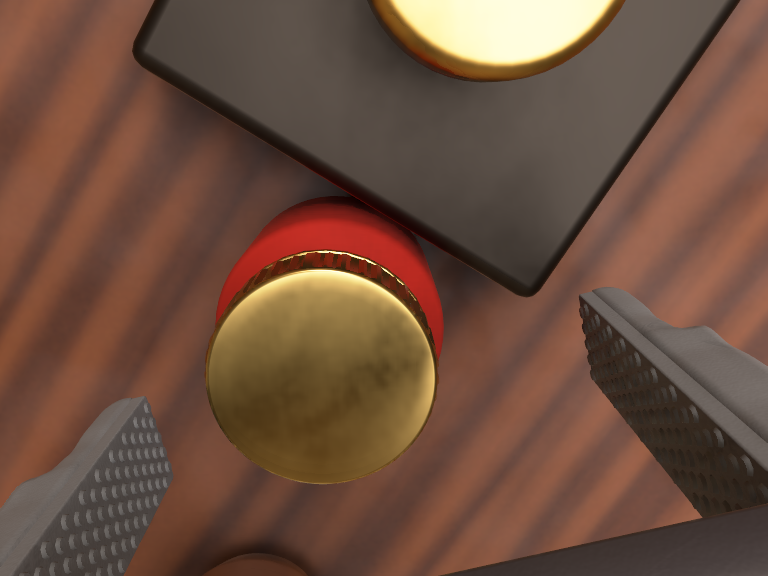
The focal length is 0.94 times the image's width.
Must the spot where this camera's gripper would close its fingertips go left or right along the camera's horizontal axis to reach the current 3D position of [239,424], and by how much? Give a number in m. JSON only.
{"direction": "left", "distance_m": 0.028}

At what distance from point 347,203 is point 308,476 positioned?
81 millimetres

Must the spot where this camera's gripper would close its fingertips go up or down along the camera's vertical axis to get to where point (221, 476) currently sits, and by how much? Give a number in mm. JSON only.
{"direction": "down", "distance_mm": 40}

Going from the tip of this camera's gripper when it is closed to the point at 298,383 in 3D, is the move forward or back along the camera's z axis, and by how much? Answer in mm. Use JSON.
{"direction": "back", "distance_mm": 28}

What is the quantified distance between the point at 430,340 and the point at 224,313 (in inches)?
1.74

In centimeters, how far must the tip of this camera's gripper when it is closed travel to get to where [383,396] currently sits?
2.7

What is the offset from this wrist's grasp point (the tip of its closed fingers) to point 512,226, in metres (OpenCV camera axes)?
(0.039, -0.042, 0.015)

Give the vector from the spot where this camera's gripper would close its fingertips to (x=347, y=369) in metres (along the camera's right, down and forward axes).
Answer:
(-0.004, -0.008, -0.028)

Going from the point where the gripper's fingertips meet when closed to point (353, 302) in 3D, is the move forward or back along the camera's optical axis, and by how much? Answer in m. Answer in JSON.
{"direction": "back", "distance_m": 0.032}

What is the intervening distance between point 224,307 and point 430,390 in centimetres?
5.8

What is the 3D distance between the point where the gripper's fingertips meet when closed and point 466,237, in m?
0.050

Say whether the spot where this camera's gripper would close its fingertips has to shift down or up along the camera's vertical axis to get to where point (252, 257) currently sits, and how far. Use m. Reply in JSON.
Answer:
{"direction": "up", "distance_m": 0.033}

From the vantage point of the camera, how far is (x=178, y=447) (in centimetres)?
24.7

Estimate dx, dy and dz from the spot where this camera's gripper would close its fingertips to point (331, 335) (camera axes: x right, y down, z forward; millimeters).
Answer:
(-8, -15, -30)

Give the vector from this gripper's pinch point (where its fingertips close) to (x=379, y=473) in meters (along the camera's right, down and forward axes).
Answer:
(0.002, 0.039, 0.068)

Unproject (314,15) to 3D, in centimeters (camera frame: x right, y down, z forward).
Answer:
(-1.8, -6.9, 18.4)

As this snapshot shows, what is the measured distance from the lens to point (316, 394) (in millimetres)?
157

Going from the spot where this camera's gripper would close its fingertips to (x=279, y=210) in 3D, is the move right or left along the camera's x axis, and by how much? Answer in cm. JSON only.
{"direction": "left", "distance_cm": 2.9}

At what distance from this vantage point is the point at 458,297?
0.772ft

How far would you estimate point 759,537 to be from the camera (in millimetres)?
67
